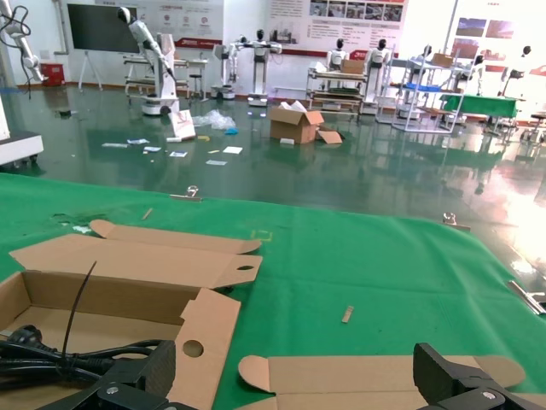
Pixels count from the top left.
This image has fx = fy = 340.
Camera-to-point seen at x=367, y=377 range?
Roughly 0.36 meters

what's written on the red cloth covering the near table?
the cloth is green, and no writing is plain to see on it

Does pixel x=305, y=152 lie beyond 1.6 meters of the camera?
Yes

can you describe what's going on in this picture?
it's a big room with a shiny green floor, seen from over a table covered in green cloth with cardboard on it. several white robots and some shelves stand toward the back wall, which has posters on it. there's also an open box and some scattered litter on the floor.

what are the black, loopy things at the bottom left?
a bundle of cables

